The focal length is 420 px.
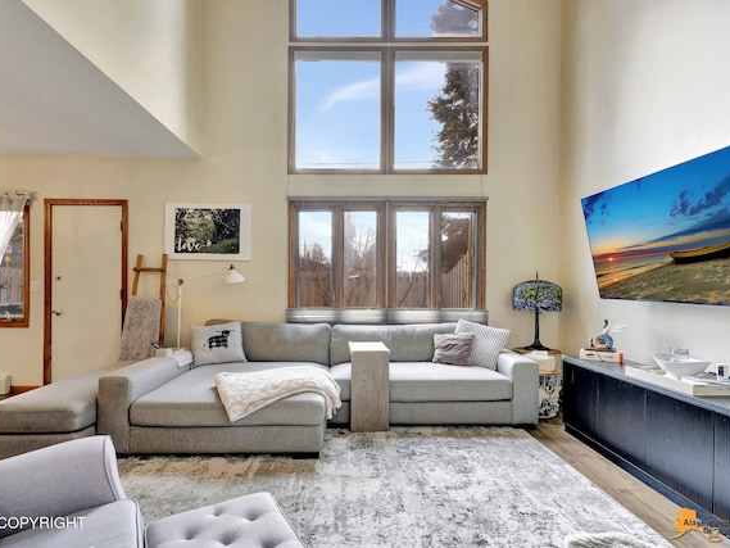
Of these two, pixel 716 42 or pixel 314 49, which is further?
pixel 314 49

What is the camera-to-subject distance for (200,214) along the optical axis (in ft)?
14.6

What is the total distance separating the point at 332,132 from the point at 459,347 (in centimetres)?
261

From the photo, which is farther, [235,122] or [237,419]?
[235,122]

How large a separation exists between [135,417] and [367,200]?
2.91m

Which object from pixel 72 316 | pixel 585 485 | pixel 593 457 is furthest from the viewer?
pixel 72 316

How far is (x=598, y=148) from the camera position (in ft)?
12.7

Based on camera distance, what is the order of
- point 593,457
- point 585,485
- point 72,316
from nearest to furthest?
point 585,485, point 593,457, point 72,316

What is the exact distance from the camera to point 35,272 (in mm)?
4354

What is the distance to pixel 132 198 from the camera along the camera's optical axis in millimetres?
4424

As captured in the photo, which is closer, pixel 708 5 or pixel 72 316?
pixel 708 5

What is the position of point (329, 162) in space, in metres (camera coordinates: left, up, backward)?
(0.39, 1.21, -4.58)

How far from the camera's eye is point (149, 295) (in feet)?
14.5

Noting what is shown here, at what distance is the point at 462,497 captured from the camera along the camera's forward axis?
2375 millimetres

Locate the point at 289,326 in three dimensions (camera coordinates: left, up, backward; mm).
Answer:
(759, -526, -4218)

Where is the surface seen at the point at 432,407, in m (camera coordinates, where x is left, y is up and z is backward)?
(-0.56, -1.09, -3.49)

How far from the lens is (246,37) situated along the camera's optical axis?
4.47 meters

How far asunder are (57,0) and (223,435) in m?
2.65

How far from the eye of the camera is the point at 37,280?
171 inches

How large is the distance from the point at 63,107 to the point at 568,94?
4561 mm

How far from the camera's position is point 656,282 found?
2831 millimetres

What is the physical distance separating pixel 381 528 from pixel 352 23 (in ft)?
15.4

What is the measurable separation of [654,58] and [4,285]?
20.6 ft
